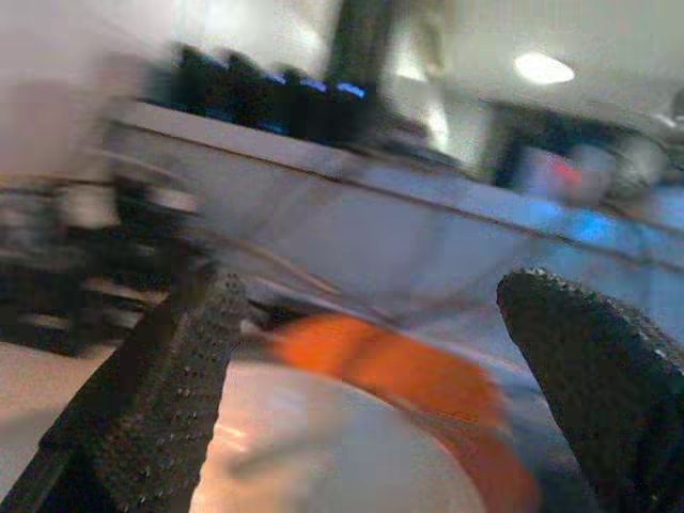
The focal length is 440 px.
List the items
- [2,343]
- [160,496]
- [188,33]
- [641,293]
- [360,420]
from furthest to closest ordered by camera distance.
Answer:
[188,33], [641,293], [2,343], [360,420], [160,496]

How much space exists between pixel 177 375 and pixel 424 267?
472 mm

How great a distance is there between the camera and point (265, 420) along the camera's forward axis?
25.1 cm

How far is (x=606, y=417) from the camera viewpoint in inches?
2.67

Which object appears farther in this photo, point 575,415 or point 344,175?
point 344,175

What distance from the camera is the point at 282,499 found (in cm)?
23.6

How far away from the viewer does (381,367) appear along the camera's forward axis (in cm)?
42.7

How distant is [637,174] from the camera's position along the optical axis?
48.7 cm

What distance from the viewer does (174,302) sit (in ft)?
0.259

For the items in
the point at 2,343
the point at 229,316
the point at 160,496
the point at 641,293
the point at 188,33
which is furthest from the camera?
the point at 188,33

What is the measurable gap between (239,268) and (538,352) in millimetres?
544

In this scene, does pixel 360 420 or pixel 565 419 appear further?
pixel 360 420

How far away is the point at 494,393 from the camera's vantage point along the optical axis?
1.178ft

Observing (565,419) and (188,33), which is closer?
(565,419)

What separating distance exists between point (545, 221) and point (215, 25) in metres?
0.709

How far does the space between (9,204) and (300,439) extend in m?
0.535

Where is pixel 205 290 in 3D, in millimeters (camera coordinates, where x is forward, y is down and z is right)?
(84, 5, -27)

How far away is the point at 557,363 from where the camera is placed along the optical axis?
0.082 meters

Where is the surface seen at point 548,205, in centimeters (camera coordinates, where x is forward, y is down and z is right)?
(47.7, -6.4, 23.3)

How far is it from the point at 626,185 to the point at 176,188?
556 mm

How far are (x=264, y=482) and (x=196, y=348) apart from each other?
0.196 metres

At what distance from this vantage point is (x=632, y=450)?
0.203ft

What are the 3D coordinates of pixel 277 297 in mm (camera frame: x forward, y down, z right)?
(569, 47, -85)
